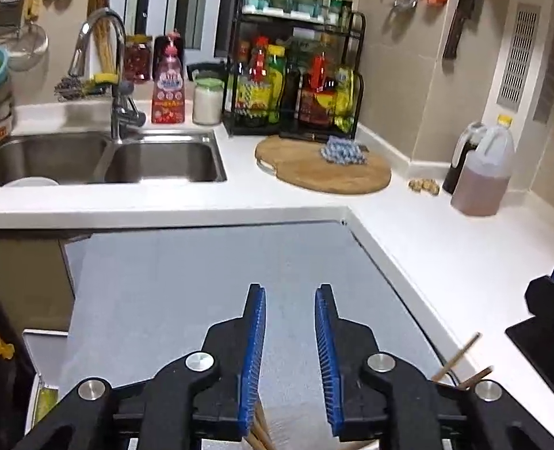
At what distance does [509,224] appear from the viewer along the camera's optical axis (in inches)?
29.02

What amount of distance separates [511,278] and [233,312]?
0.500 metres

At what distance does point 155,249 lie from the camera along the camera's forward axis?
1.929 feet

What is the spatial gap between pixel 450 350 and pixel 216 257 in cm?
40.0

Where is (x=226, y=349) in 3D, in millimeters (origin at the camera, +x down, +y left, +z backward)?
(34, 14, -91)

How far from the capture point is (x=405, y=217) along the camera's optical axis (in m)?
0.705

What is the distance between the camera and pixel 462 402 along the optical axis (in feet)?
0.226

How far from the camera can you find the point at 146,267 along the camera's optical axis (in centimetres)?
54.8

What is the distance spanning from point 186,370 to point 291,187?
691 mm

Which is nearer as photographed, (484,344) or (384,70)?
(484,344)

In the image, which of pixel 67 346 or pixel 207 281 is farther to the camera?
pixel 207 281

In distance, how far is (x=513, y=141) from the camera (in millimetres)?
678

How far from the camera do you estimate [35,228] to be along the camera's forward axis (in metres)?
0.563

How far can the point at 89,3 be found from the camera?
31.93 inches

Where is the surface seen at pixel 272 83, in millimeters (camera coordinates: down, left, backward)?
(-409, 16, -968)

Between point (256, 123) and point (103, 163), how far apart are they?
0.450 meters

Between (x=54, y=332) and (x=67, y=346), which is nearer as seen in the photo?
(x=67, y=346)

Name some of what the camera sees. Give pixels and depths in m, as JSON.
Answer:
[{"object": "grey mat", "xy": [187, 292], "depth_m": 0.516}]
